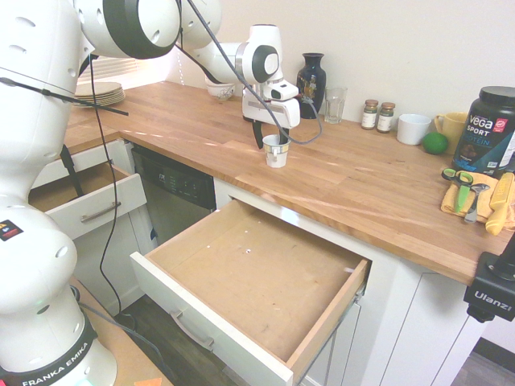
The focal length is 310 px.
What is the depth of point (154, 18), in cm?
37.5
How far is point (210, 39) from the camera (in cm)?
56.7
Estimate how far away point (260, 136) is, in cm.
97.5
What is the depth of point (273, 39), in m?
0.772
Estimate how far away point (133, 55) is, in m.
0.405
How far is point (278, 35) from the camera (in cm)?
78.7
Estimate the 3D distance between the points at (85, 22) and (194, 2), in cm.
17.9
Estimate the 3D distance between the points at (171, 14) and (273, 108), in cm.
50.4
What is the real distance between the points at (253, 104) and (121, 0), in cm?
59.1
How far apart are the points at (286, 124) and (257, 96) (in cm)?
10.9
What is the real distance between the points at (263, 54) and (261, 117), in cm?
22.1
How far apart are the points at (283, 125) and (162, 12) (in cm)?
52.5
